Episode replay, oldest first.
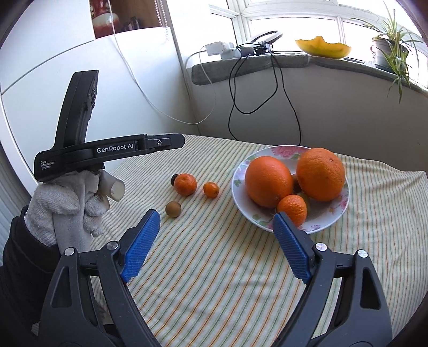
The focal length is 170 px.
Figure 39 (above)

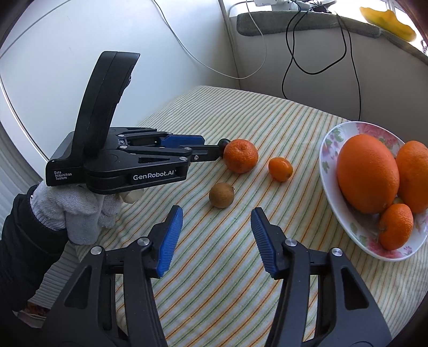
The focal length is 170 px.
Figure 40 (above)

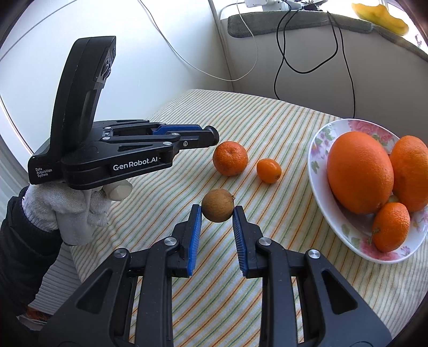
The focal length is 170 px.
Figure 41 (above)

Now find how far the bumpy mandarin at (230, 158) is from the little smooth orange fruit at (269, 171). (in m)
~0.042 meters
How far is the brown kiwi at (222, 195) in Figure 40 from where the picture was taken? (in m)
Maybe 0.155 meters.
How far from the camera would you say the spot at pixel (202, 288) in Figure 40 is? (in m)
0.114 meters or so.
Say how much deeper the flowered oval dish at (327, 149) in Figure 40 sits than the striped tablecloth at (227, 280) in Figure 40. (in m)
About 0.028 meters.
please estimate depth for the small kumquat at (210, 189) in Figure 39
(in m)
Estimated at 0.260 meters.
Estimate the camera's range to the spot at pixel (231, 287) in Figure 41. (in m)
Approximately 0.108 meters.
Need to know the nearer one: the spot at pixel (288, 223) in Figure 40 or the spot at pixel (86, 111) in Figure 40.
It's the spot at pixel (86, 111) in Figure 40.
